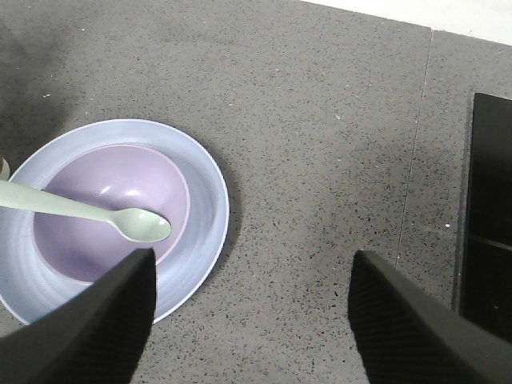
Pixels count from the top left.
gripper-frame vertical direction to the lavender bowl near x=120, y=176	down
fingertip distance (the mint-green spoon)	11.0 inches
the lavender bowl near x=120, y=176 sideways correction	left by 5.2 inches
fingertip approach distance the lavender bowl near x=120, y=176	10.8 inches
